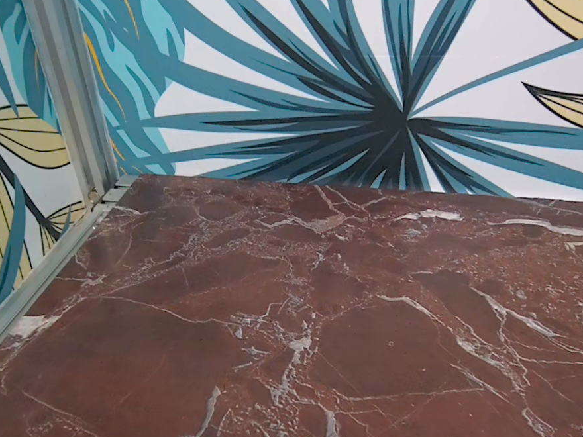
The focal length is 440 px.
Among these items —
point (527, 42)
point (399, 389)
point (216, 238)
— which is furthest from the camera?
point (527, 42)

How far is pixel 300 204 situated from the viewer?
40.9 cm

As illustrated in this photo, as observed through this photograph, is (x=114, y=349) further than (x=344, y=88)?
No

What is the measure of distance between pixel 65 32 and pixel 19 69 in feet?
0.181

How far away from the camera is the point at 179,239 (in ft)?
1.188

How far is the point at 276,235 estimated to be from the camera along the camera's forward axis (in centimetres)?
36.9

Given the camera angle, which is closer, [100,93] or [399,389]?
[399,389]

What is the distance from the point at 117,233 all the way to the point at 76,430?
7.03 inches

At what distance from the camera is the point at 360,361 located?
0.262 metres

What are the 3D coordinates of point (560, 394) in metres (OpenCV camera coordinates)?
(0.146, 0.091, 0.247)

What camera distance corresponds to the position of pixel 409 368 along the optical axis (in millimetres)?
260

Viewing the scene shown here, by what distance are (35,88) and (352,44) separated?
0.286 m

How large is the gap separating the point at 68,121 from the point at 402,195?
33.0 centimetres

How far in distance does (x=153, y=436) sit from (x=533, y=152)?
39.0cm

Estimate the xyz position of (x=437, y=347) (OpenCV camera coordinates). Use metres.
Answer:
(0.088, 0.075, 0.273)

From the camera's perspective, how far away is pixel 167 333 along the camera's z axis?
0.277 m

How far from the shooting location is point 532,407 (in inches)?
9.41

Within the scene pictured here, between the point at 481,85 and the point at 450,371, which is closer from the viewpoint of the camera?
the point at 450,371

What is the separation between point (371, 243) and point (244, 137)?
0.565ft

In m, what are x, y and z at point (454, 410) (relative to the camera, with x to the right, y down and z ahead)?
(0.087, 0.097, 0.237)

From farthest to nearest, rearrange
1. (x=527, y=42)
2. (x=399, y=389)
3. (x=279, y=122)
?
1. (x=279, y=122)
2. (x=527, y=42)
3. (x=399, y=389)

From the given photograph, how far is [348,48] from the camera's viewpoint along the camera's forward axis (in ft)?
1.333

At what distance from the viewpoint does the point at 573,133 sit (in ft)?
1.364
